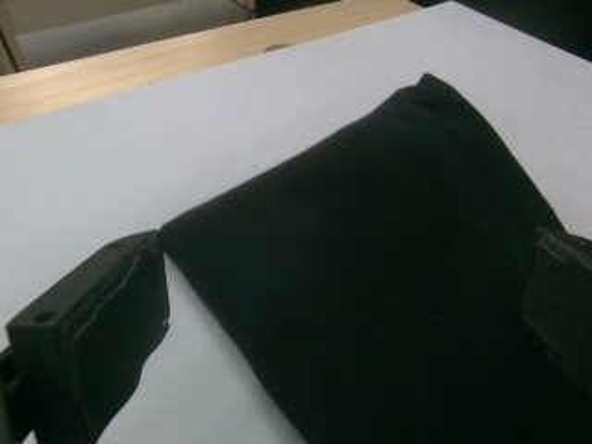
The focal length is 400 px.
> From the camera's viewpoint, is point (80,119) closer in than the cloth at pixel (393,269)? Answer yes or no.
No
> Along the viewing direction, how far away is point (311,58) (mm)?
356 mm
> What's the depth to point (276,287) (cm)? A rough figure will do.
18 cm
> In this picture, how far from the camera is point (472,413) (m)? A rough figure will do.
0.15 m
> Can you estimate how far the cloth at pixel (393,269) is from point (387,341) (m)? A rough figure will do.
0.03 m
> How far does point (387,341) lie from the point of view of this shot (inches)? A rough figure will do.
7 in
